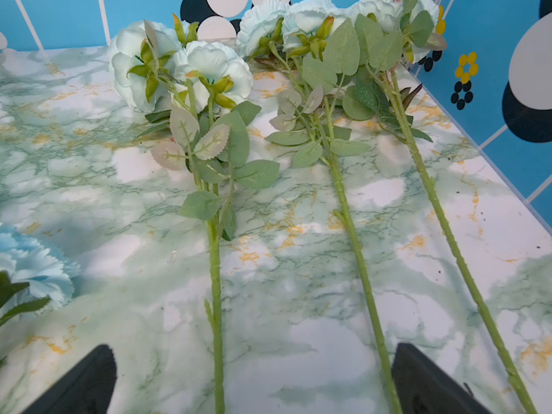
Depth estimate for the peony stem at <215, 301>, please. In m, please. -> 0.169
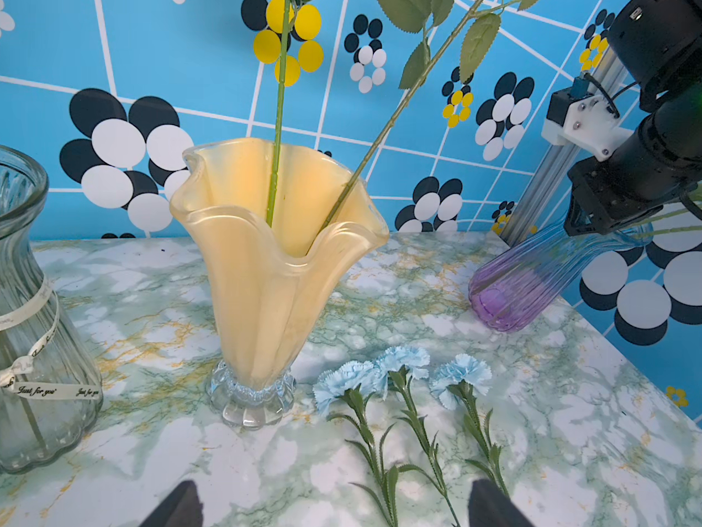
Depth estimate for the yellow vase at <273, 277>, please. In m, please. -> 0.226
